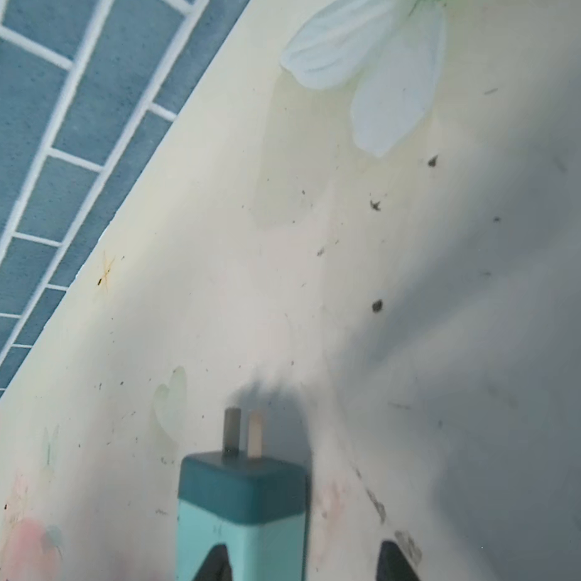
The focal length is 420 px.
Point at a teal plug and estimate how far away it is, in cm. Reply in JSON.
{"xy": [243, 494], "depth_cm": 12.2}
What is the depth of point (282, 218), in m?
0.17
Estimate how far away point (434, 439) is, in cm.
11.1
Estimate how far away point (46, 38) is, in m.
0.23
